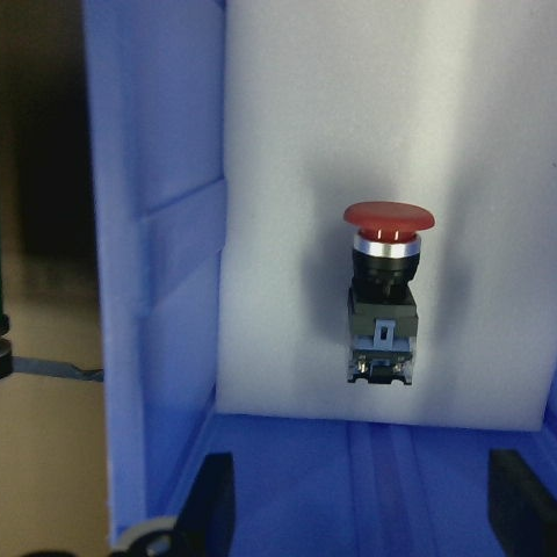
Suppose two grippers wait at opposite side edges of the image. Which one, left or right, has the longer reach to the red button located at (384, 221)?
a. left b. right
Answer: a.
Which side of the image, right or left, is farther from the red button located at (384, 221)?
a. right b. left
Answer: b.
